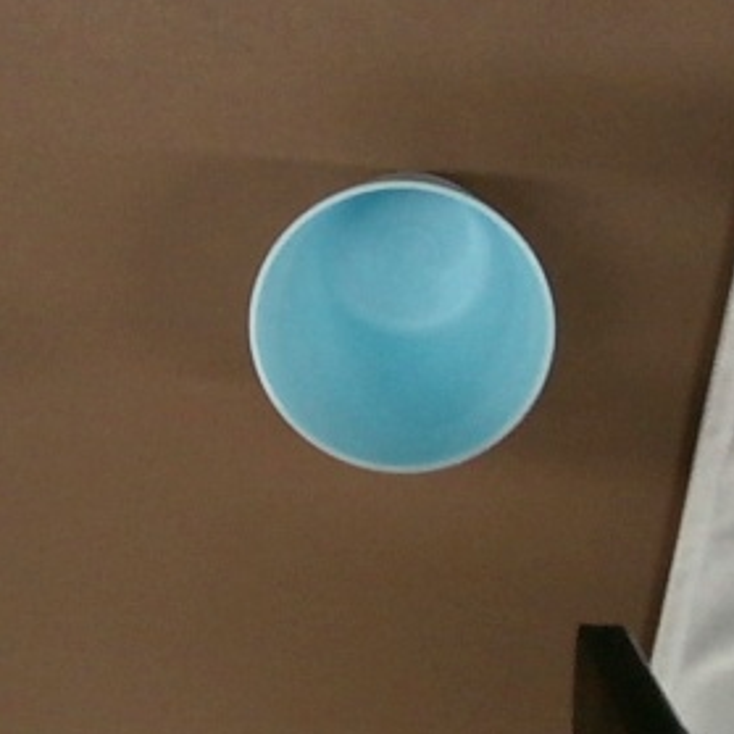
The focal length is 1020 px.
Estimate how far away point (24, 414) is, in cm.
35.9
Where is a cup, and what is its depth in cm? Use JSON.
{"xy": [401, 319], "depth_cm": 33.7}
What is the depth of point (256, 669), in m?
0.379
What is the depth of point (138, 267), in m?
0.342
